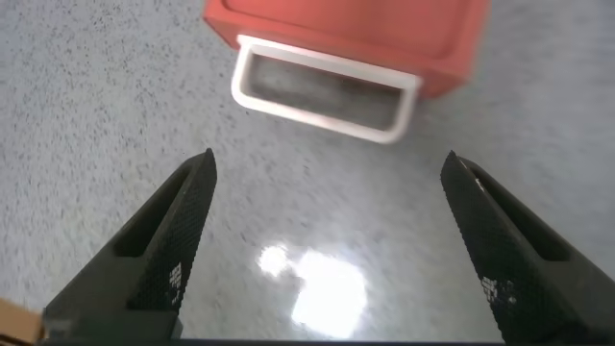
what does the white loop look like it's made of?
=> probably smooth plastic
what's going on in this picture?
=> a gripper with two dark fingers is open over a shiny speckled grey surface, facing a reddish-orange box-like object with a white handle-shaped loop on its side.
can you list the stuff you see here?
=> a reddish-orange box-like object with a white loop, two dark gripper fingers, a speckled grey surface and a bit of something tan at the lower left edge.
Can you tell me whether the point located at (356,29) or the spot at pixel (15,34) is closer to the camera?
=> The point located at (356,29).
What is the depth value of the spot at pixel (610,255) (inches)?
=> Approximately 10.5 inches.
